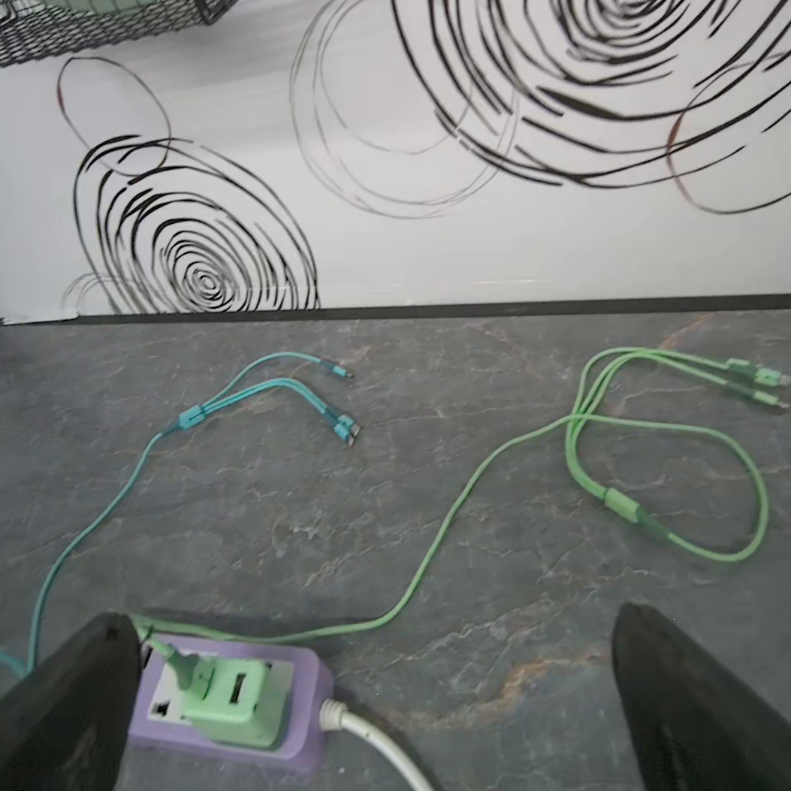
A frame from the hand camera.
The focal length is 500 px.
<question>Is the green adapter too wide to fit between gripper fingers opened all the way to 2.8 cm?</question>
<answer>yep</answer>
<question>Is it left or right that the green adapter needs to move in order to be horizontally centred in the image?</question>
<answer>right</answer>
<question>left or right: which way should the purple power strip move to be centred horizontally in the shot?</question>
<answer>right</answer>
